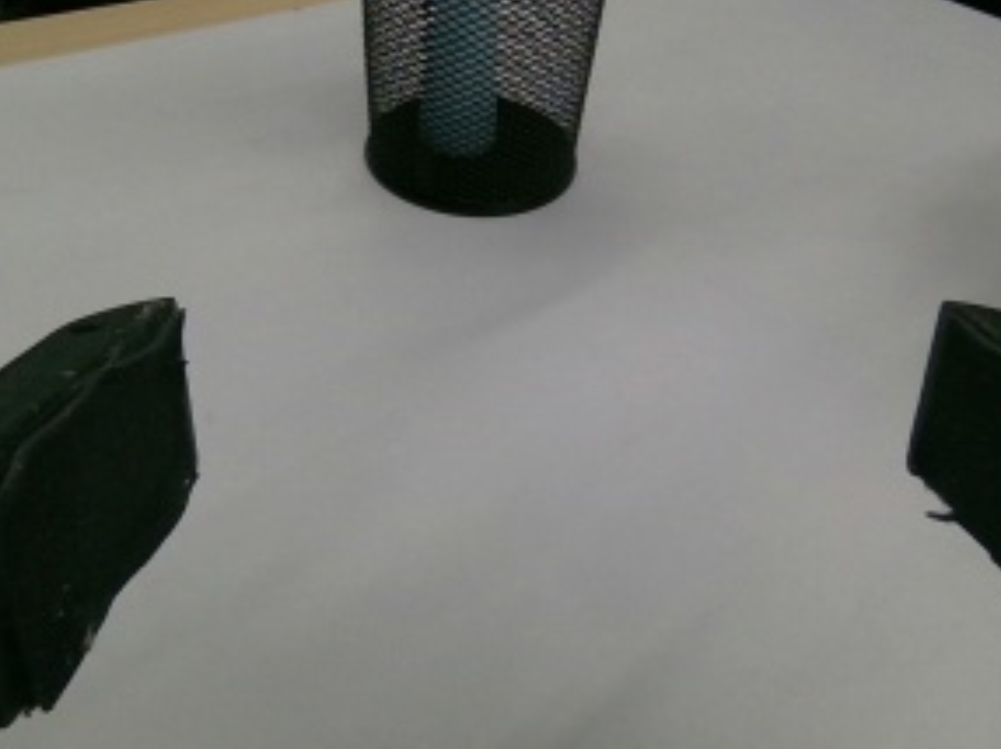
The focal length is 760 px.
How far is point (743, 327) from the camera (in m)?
0.24
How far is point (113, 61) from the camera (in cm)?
33.5
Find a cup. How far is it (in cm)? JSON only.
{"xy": [470, 75], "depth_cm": 23.8}
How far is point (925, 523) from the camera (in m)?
0.20
